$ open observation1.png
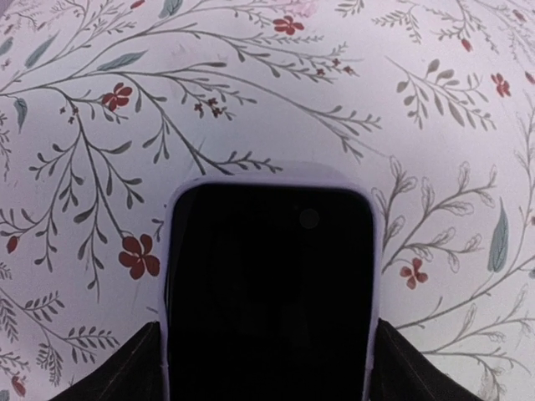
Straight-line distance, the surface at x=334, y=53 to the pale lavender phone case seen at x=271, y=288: 11 centimetres.
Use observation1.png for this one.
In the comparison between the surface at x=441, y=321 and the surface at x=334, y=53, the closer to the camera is the surface at x=441, y=321.
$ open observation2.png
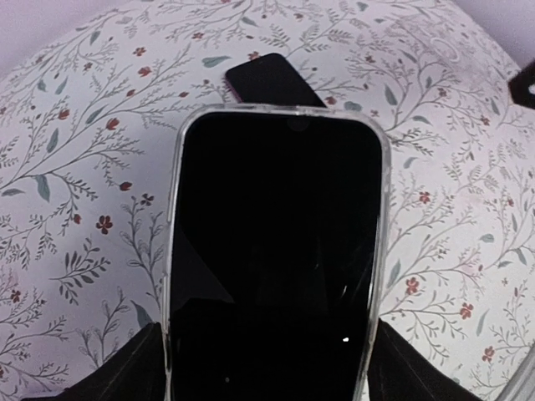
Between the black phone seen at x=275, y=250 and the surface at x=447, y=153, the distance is 28 centimetres.
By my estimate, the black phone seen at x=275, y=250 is 9 centimetres from the camera.
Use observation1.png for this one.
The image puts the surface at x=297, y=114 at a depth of 11 centimetres.
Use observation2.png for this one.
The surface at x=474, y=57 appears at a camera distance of 34 centimetres.
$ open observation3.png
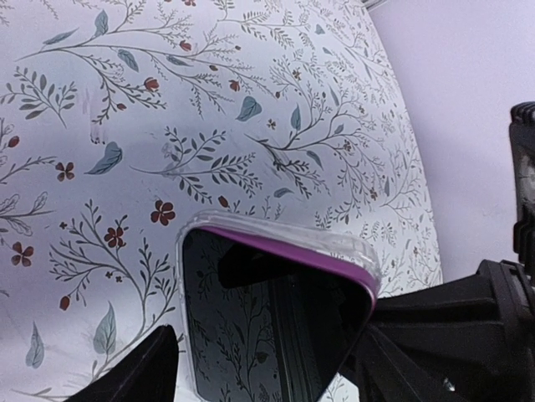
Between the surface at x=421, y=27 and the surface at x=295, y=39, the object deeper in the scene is the surface at x=421, y=27.
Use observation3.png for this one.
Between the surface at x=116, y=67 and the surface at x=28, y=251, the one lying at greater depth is the surface at x=116, y=67.
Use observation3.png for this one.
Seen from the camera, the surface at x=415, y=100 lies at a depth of 55 centimetres.
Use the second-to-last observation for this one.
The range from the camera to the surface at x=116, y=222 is 22 centimetres.
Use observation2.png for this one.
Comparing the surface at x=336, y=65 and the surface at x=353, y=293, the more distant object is the surface at x=336, y=65.
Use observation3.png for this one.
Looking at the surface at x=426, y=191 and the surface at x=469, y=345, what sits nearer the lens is the surface at x=469, y=345.
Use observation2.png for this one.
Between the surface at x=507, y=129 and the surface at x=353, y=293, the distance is 40 centimetres.
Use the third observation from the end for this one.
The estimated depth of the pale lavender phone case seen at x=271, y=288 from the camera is 10 centimetres.
